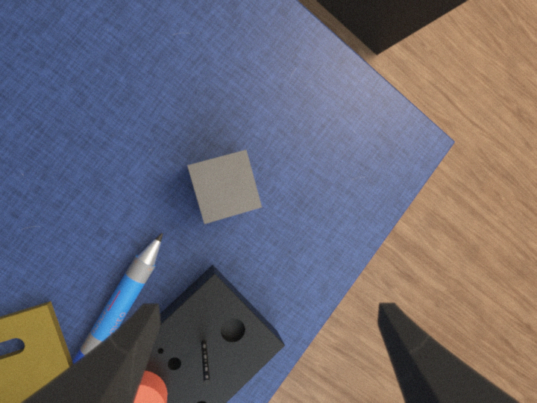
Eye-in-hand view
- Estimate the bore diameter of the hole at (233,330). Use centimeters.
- Approximately 2 cm.
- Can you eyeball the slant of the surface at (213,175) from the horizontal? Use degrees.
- Approximately 0 degrees.
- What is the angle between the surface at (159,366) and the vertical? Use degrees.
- Approximately 90 degrees.
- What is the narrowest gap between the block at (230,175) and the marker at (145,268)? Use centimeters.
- Approximately 4 cm.
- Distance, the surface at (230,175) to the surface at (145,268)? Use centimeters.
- Approximately 11 cm.
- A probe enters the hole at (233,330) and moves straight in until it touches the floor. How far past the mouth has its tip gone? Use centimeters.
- Approximately 1 cm.
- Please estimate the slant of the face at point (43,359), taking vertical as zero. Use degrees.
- Approximately 90 degrees.
